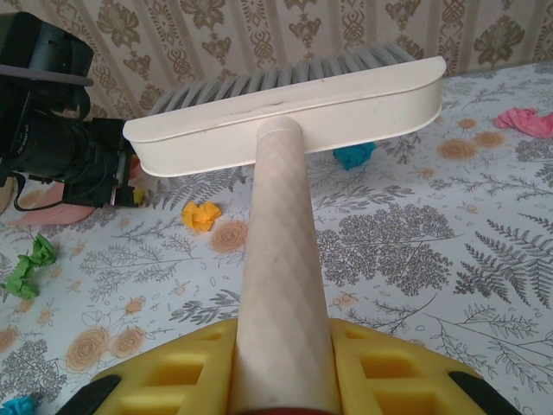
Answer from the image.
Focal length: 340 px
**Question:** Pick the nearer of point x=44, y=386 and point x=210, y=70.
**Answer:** Point x=44, y=386.

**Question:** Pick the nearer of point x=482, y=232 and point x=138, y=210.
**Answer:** Point x=482, y=232.

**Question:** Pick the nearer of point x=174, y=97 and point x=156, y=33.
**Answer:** Point x=174, y=97.

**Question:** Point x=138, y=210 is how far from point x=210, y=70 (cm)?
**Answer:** 27.1 centimetres.

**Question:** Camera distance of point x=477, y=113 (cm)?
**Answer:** 43.3 centimetres.

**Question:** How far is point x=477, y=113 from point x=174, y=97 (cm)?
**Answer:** 39.7 centimetres.

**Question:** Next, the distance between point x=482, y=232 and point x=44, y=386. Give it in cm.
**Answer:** 42.3 centimetres.

